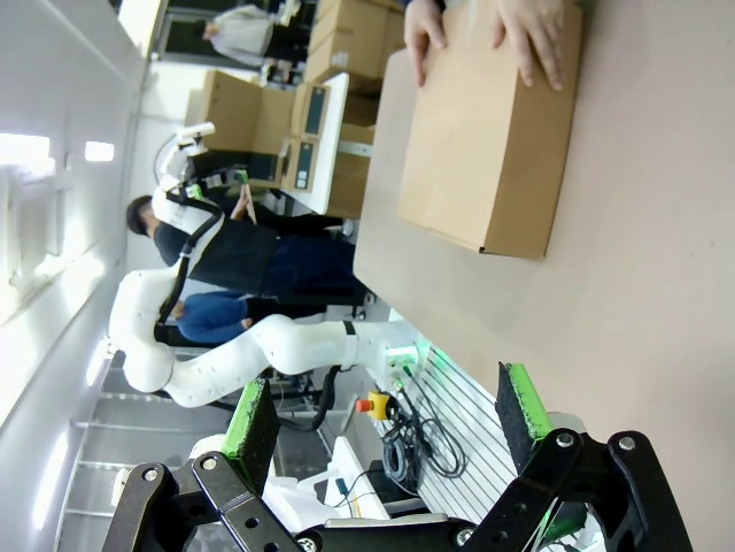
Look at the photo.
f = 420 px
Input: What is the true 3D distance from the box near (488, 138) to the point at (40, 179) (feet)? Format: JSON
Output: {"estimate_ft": 11.2}
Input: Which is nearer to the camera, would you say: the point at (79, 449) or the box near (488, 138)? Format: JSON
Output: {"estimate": "box near (488, 138)"}
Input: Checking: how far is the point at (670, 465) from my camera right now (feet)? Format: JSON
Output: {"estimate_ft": 1.0}
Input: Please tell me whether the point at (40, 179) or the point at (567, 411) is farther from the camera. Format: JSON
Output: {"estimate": "point at (40, 179)"}
